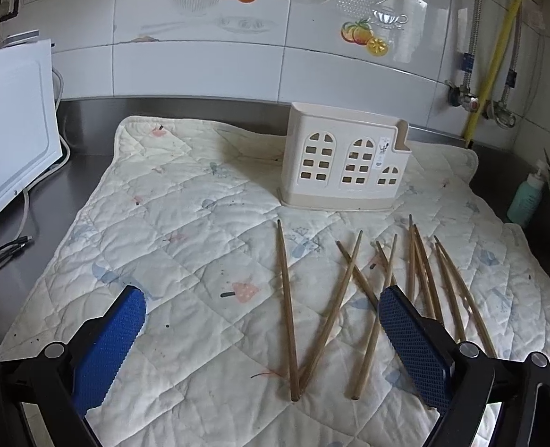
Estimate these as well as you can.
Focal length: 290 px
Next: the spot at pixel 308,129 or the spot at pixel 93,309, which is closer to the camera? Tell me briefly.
That's the spot at pixel 93,309.
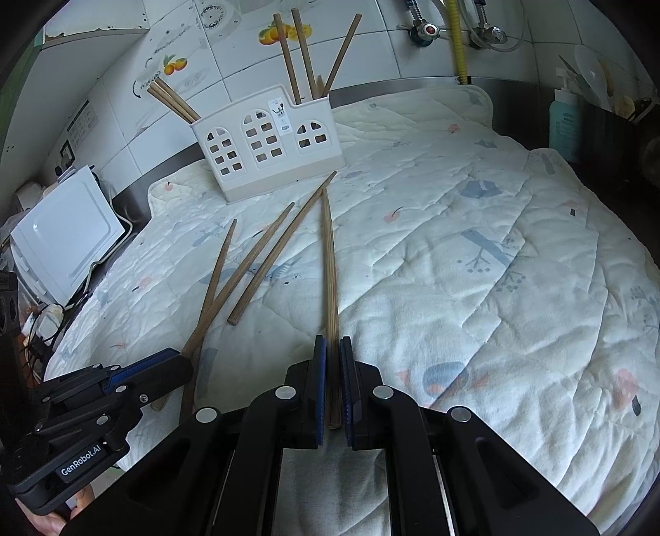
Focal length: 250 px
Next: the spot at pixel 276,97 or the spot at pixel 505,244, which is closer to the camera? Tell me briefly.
That's the spot at pixel 505,244.
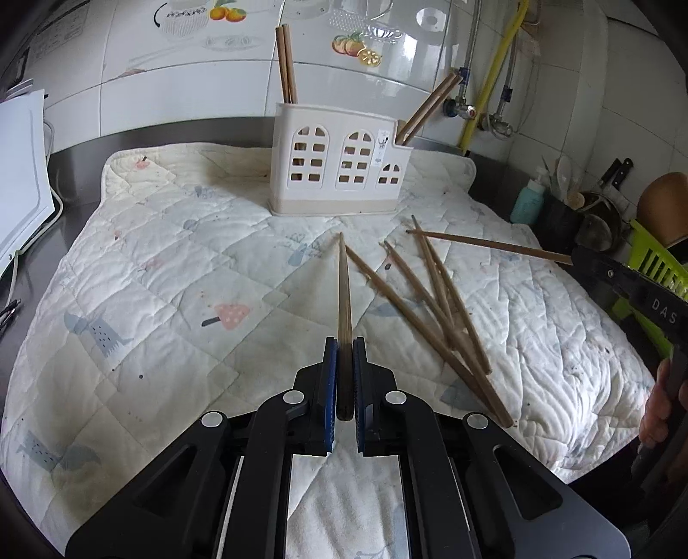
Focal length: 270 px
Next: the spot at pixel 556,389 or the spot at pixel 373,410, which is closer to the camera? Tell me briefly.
That's the spot at pixel 373,410.
